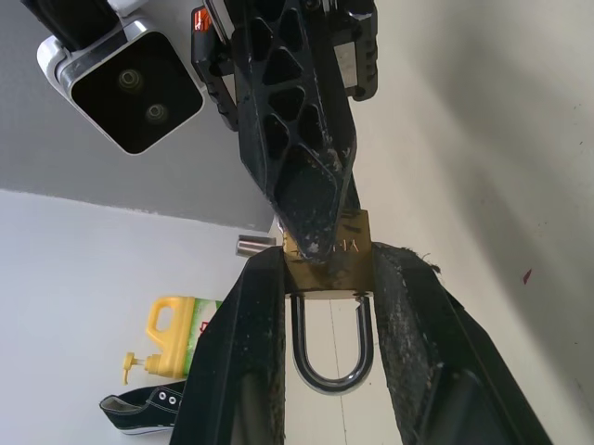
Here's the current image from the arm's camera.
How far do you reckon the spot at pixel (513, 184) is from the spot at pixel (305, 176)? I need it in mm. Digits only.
128
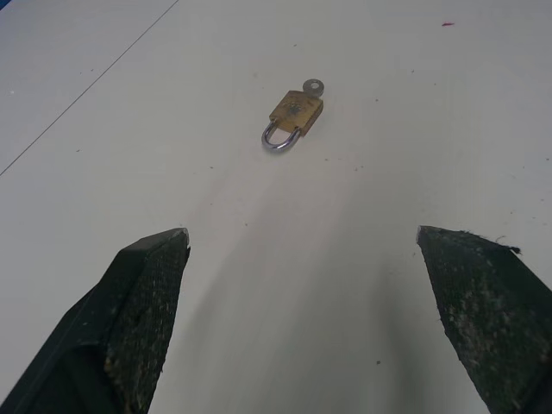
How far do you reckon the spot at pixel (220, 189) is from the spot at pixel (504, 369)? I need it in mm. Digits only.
146
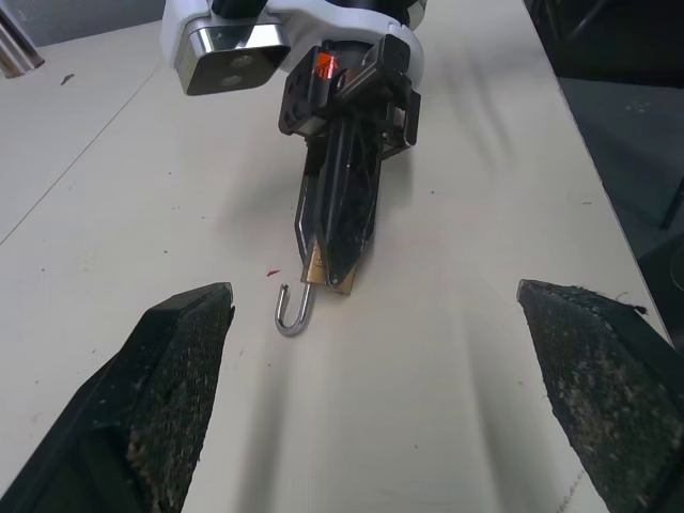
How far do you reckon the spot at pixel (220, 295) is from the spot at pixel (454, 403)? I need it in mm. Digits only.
93
